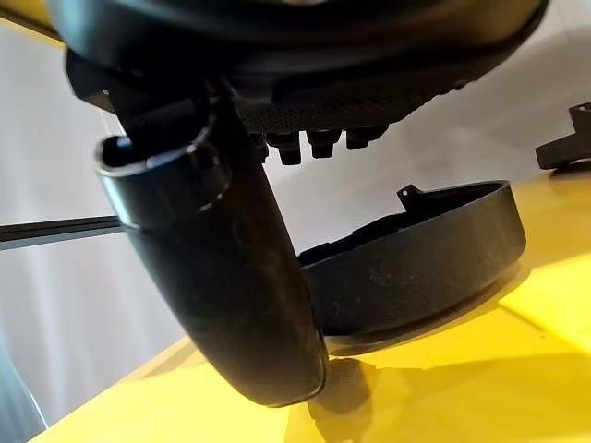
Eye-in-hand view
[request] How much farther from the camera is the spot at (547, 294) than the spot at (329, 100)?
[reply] My estimate is 4.1 cm.
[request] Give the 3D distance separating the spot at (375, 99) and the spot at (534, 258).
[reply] They're about 12.3 cm apart.
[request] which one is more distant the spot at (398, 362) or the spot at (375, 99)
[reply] the spot at (398, 362)
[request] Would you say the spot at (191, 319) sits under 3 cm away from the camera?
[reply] No.
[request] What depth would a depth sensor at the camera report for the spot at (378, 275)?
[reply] 10.6 cm.
